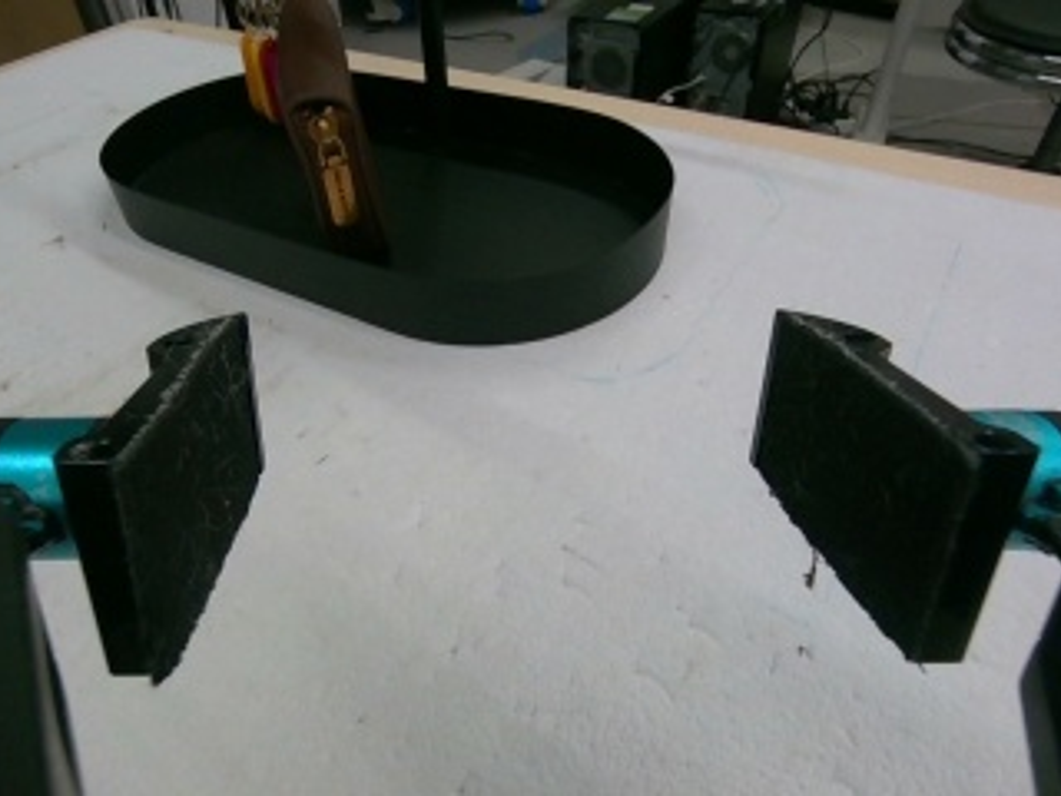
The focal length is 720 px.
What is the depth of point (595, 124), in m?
0.341
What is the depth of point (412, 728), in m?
0.170
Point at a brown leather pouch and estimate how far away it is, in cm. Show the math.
Location: (326, 131)
Opposite edges: (293, 141), (363, 122)
Size in pixels = √((363 − 293)² + (141 − 122)²) = 73 px
True size ≈ 2.6 cm
Depth = focal length × true size / size in pixels = 720 × 2.6 / 73 = 25.6 cm
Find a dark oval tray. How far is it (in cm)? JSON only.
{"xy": [525, 184], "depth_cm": 35.9}
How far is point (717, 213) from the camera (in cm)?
32.5
